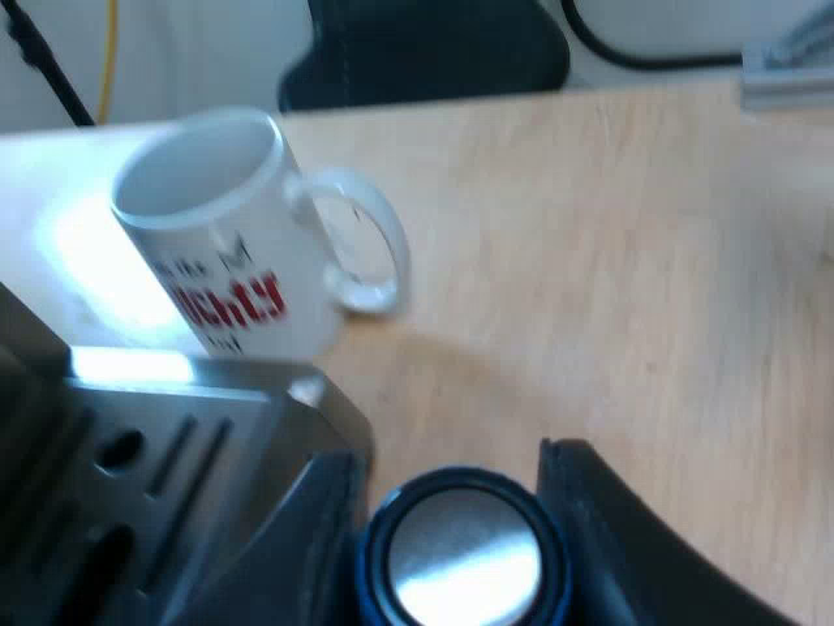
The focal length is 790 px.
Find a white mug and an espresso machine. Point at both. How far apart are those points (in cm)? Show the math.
White mug: at (265, 240), depth: about 33.8 cm
Espresso machine: at (180, 489), depth: about 27.6 cm
Difference across the image: about 9.5 cm
Depth difference = 33.8 - 27.6 = 6.2 cm
Distance = sqrt(difference across the image^2 + depth difference^2) = sqrt(9.5^2 + 6.2^2) = 11.3 cm
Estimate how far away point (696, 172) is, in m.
0.411
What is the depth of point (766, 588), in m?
0.262
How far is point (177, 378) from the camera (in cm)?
31.6
